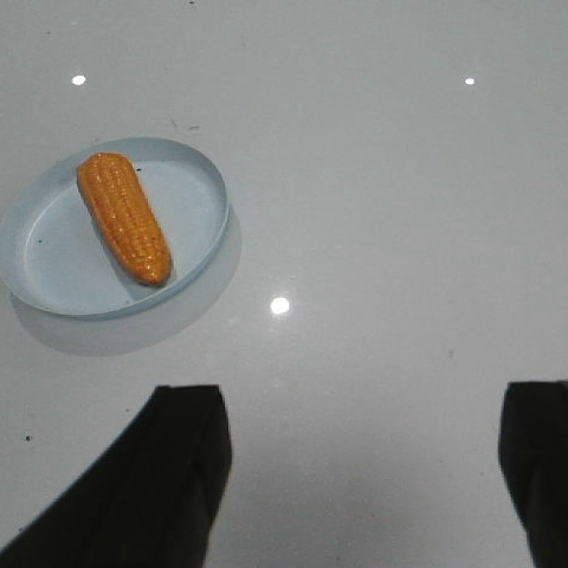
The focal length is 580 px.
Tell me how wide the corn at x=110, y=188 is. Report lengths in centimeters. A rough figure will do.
About 4 cm, judging by the image.
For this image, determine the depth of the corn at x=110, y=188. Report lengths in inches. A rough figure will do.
I'd say 18 in.
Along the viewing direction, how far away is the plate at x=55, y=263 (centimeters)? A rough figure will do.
47 cm or so.
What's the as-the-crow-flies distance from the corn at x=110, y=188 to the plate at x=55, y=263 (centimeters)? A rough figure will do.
Looks like 8 cm.
